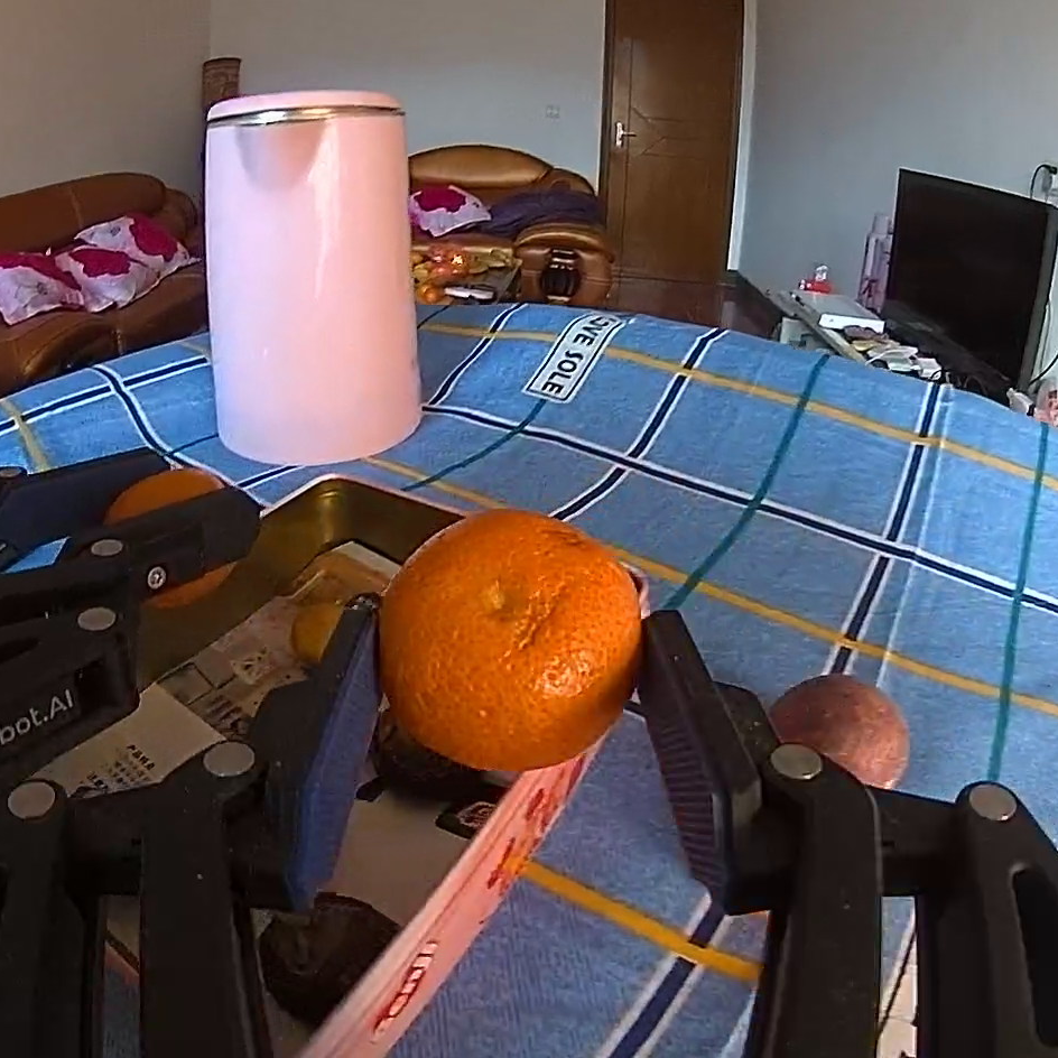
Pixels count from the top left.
1. Before I pick it up, is the orange seen at (x=512, y=620) wider than 31 mm? True or false?
true
2. How far is it from the tall pink kettle seen at (x=307, y=175) over to the orange seen at (x=512, y=620) (mm)? Digits only.
304
3. Please compare the orange seen at (x=512, y=620) and the tall pink kettle seen at (x=307, y=175) and say which is nearer to the camera.
orange
